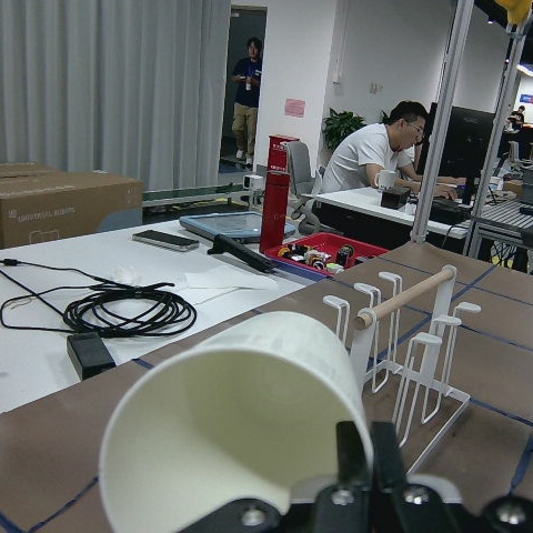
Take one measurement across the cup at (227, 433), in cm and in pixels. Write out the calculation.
True size: about 8.5 cm
Opposite edges: (102, 490), (353, 376)
Size in the image = sqrt((353 - 102)^2 + (490 - 376)^2) = 276 px
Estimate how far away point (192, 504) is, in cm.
18.0
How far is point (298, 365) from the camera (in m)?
0.154
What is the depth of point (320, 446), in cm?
20.3
